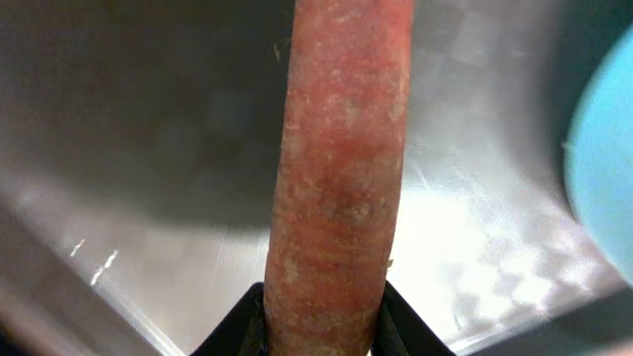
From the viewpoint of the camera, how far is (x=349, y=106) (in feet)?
0.224

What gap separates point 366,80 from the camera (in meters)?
0.068

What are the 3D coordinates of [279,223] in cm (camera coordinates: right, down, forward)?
(-0.8, 1.0, 7.7)

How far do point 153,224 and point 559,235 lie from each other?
142 millimetres

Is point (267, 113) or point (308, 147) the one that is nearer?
point (308, 147)

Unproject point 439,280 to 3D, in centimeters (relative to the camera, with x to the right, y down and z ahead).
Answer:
(4.6, 3.8, 12.8)

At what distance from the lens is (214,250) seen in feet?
0.383

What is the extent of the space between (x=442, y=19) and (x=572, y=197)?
7.7 cm

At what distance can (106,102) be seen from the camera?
96 mm

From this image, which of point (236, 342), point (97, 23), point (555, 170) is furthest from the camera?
point (555, 170)

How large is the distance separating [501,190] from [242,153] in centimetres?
8.6

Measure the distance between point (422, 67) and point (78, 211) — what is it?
0.115 metres

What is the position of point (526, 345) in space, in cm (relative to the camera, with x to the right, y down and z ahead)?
(8.5, 6.8, 13.7)

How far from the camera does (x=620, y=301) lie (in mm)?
133

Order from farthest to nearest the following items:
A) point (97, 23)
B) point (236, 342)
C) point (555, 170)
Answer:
point (555, 170), point (97, 23), point (236, 342)

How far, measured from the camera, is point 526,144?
0.357ft

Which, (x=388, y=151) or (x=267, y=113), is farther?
(x=267, y=113)

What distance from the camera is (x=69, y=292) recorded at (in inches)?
4.72

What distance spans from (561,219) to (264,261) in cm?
10.6

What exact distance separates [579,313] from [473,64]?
0.111m

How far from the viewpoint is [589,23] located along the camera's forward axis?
96 millimetres

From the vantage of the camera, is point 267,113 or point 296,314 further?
point 267,113

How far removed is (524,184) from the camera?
0.114 m
